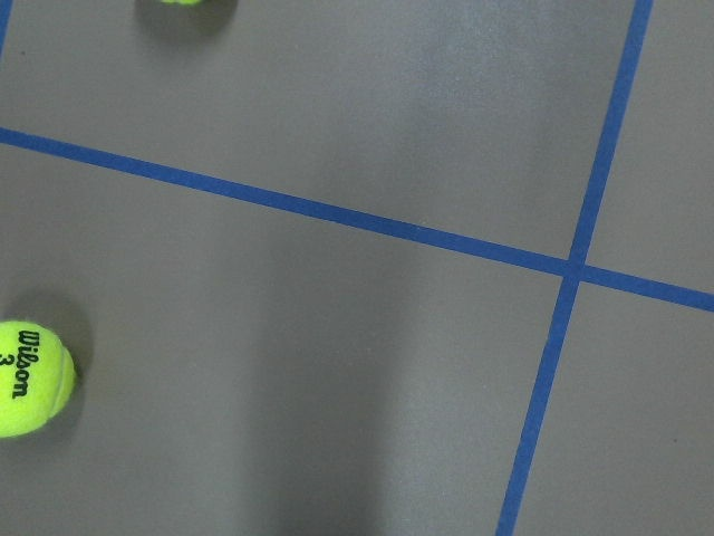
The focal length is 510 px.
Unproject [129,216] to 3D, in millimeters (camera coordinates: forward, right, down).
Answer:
(341, -151, -33)

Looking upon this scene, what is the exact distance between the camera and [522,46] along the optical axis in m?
0.31

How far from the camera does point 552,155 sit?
31.2cm

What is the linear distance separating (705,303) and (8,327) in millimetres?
417

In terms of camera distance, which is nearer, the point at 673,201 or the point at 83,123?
the point at 673,201

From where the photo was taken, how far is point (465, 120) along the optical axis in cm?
31.7

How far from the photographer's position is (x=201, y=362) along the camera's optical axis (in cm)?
33.9

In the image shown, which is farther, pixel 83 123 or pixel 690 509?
pixel 83 123

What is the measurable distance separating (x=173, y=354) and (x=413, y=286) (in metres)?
0.16

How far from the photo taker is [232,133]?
0.33 meters

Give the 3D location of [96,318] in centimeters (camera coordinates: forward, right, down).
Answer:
(34.6, -17.5, 3.5)

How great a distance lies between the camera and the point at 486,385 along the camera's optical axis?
1.052 ft

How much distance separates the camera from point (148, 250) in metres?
0.34

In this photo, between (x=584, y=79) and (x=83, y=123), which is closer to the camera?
(x=584, y=79)

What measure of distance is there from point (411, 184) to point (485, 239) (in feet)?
0.19

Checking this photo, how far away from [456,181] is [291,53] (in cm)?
13.3

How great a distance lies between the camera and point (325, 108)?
0.33 metres

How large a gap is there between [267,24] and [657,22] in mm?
237

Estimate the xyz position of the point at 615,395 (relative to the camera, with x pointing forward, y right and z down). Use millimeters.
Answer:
(312, 157, 79)

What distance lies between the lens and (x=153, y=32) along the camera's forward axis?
336mm

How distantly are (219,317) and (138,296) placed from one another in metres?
0.06
